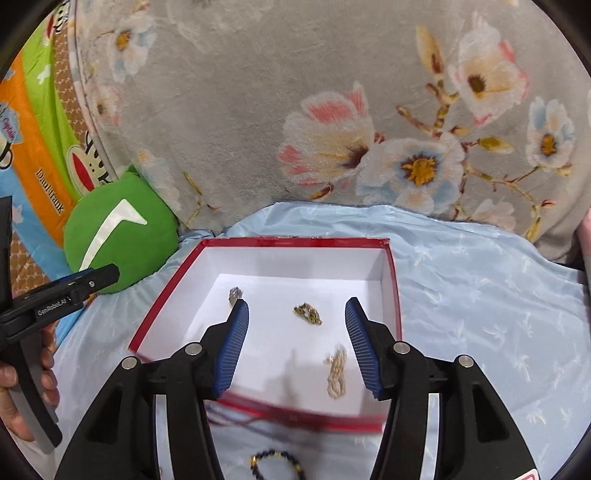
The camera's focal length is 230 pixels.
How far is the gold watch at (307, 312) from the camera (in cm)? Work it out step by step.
True size ≈ 4.6 cm
Opposite edges: (297, 305), (322, 322)
Size in pixels = √((322 - 297)² + (322 - 305)²) = 30 px
Depth = focal length · true size / size in pixels = 230 · 4.6 / 30 = 35.3 cm
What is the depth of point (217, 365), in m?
0.070
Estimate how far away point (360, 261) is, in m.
0.355
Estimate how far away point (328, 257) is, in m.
0.364
